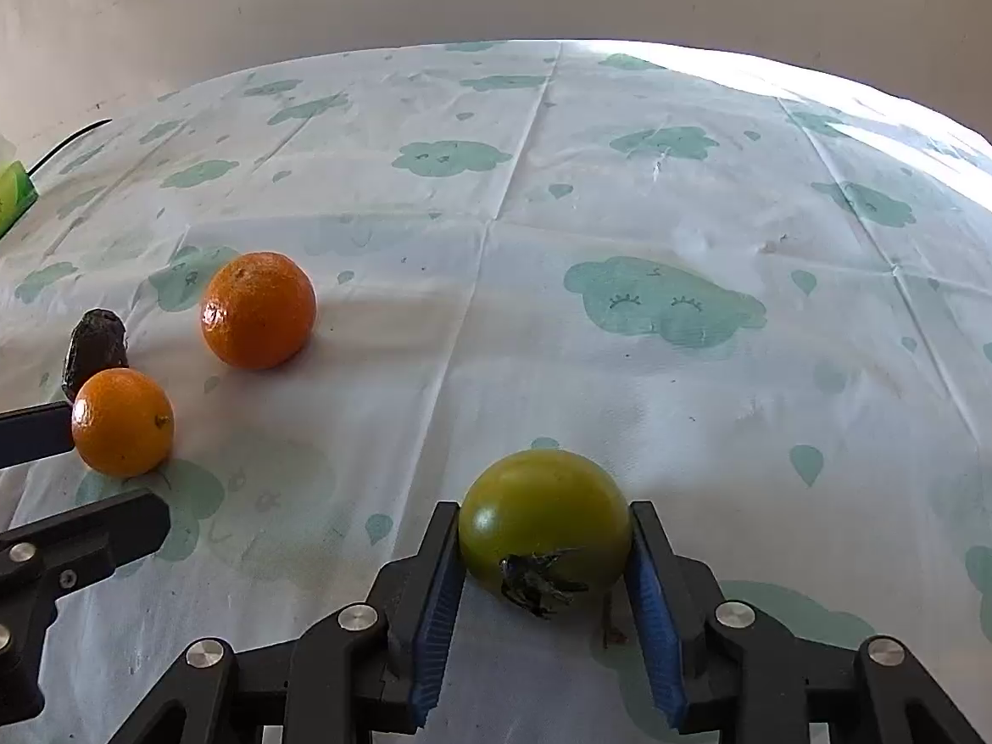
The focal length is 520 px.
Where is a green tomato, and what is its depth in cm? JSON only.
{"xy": [526, 500], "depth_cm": 9.8}
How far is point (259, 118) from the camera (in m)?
0.332
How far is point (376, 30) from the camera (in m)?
0.687
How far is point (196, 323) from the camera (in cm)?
17.9
